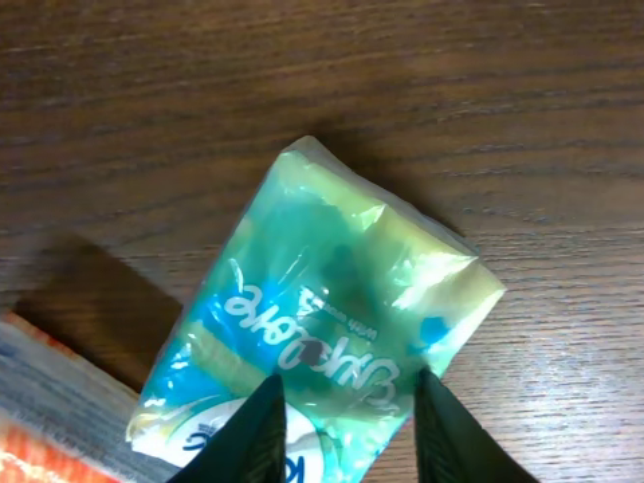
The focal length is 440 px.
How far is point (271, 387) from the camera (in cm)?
8.5
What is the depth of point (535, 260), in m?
0.113
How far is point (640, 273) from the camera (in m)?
0.116
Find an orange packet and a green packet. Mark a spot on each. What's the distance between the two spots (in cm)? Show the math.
Orange packet: pixel (26, 401), depth ≈ 9.1 cm
Green packet: pixel (325, 295), depth ≈ 8.2 cm
Difference in the image plane ≈ 6.8 cm
Depth difference = 9.1 - 8.2 = 0.9 cm
Distance = √(difference in the image plane² + depth difference²) = √(6.8² + 0.9²) = 6.9 cm
